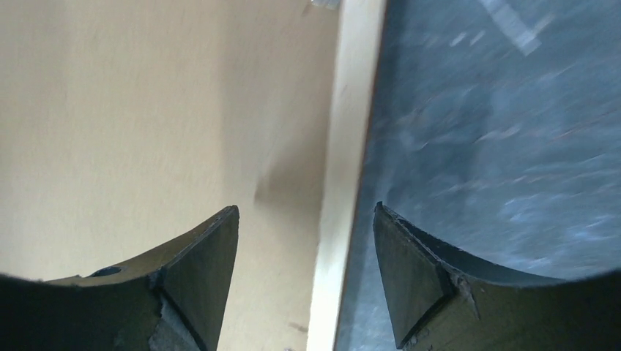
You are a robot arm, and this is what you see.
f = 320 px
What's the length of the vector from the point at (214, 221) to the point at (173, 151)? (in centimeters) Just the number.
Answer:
8.4
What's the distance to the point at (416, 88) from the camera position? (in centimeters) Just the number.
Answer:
13.7
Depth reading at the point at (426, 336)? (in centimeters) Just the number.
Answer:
8.3
